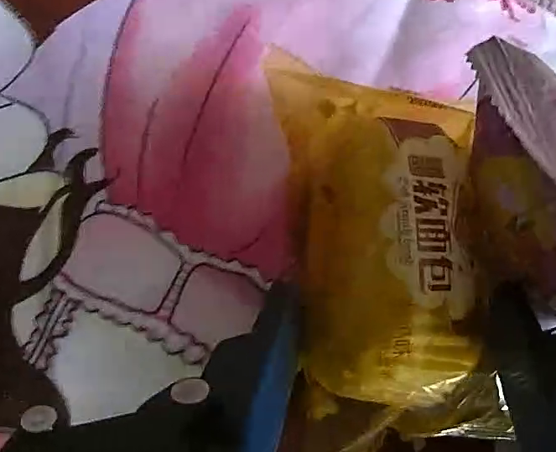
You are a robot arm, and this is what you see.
[INFO] the spot at pixel column 428, row 38 vs the yellow bread packet at column 393, row 248 closest: The yellow bread packet at column 393, row 248.
